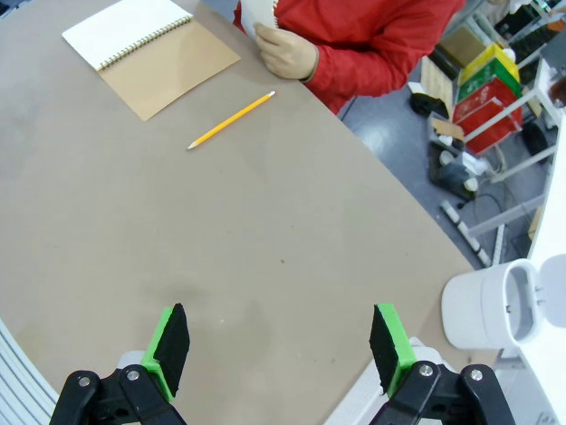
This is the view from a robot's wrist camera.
Question: Depth estimate for the surface at <325, 248>, please. Reply in plain English.
Answer: The surface at <325, 248> sits about 46.5 cm away.

Question: Guess how far the pencil at <231, 119> is from the lens. Reply in plain English.
Answer: About 47.5 cm from the camera.

Question: Can you measure the surface at <325, 248> to the surface at <50, 181>? Reply in plain English.
Answer: It comes to 40.2 cm.

Question: the depth at the surface at <50, 181>? Reply in plain English.
Answer: Maybe 37.3 cm.

Question: How far back from the lens is the surface at <466, 177>? Reply in plain English.
Answer: Approximately 167.3 cm.

Question: Say which is nearer to the lens: the surface at <554, 272> or the surface at <507, 43>. Reply in plain English.
Answer: The surface at <554, 272>.

Question: From where this photo was taken, how far away is the surface at <230, 55>? Reply in plain English.
Answer: Around 52.1 cm.

Question: What's the camera's distance to the surface at <16, 281>? Reply in plain English.
Answer: It's about 32.1 cm away.

